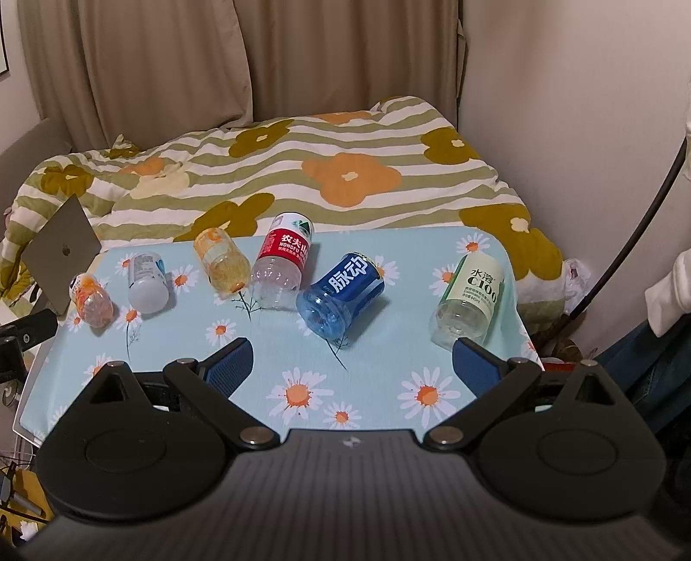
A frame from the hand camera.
(1) Depth estimate for the sixth cup seen at (471,302), please.
(1) 31.5 cm (2) 8.3 cm (3) 16.2 cm
Solution: 1
(2) Can you measure the sixth cup seen at (471,302) to point (483,411)?
(1) 14.6 cm (2) 26.9 cm
Solution: 2
(3) What's the depth of the bed seen at (346,173) in this frame?
(1) 204.4 cm (2) 95.2 cm
Solution: 2
(4) Judging by depth only, is point (515,124) nearer to the viewer than the bench seen at (389,345)?
(1) No (2) Yes
Solution: 1
(5) From where this photo was taken, how far away is point (585,126)?
(1) 61.2 cm (2) 124.0 cm (3) 30.2 cm
Solution: 1
(6) What is the depth value of point (483,411)?
(1) 21.1 cm (2) 9.5 cm (3) 6.3 cm (4) 14.1 cm
Solution: 3
